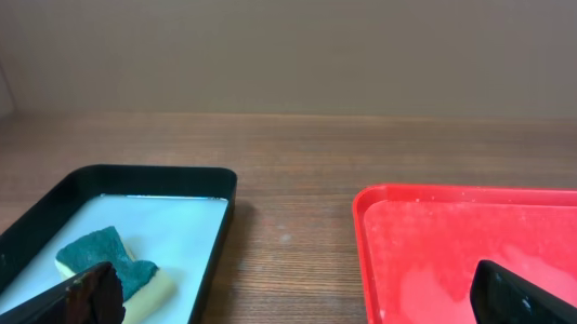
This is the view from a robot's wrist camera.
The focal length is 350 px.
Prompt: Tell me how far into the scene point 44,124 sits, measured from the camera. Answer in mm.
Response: approximately 599 millimetres

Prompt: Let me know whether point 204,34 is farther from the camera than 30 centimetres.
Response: yep

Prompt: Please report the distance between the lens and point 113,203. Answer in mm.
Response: approximately 399 millimetres

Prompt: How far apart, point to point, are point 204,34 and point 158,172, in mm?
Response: approximately 270 millimetres

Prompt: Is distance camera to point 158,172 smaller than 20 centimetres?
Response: nope

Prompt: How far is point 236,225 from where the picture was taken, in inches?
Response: approximately 14.6 inches

